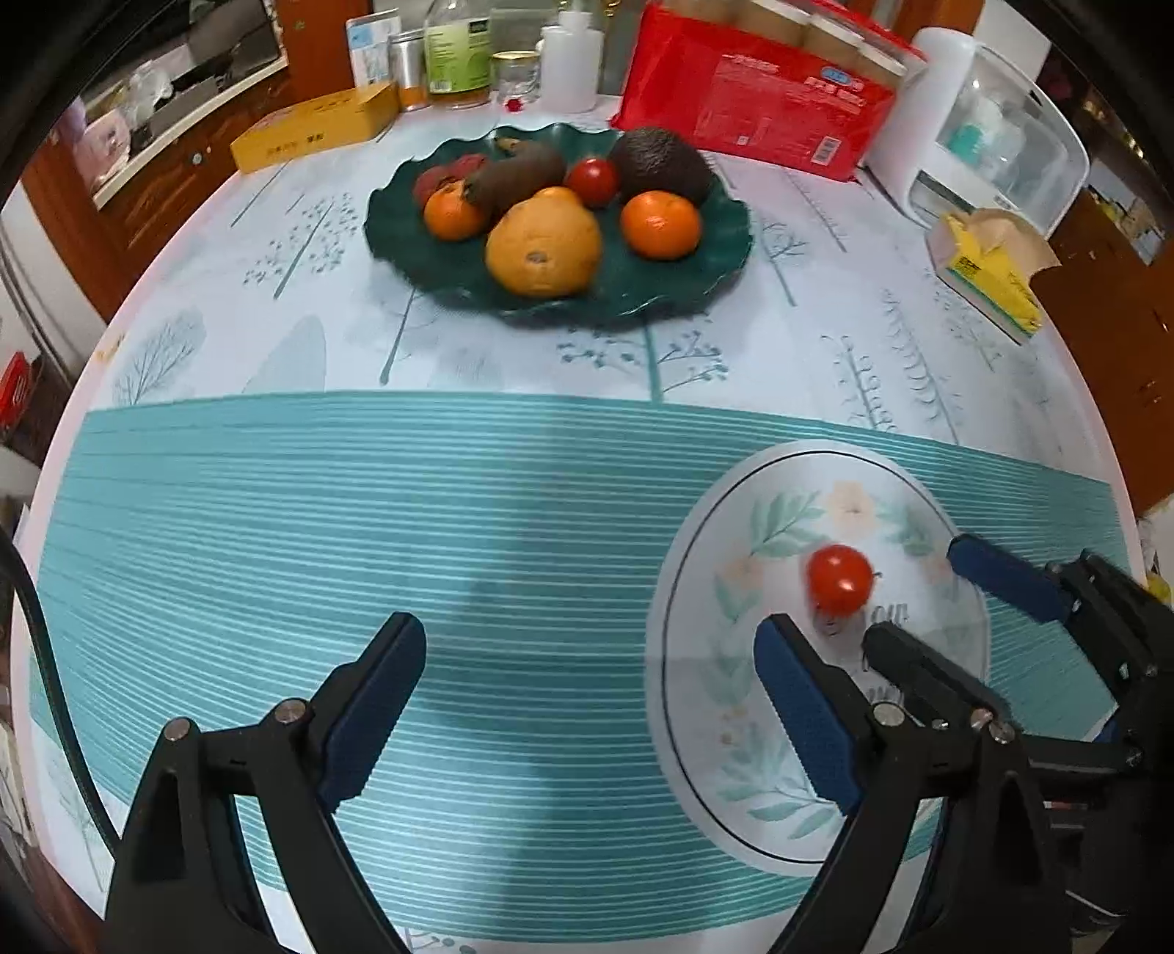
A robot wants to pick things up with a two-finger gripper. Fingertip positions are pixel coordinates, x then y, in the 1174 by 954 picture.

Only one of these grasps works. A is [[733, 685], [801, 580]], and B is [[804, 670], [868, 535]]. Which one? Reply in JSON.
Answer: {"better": "B", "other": "finger_hits_object"}

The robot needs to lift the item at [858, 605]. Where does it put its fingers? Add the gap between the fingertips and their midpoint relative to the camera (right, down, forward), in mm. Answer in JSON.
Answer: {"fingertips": [[805, 529], [845, 645]], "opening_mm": 53, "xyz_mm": [101, 37, 166]}

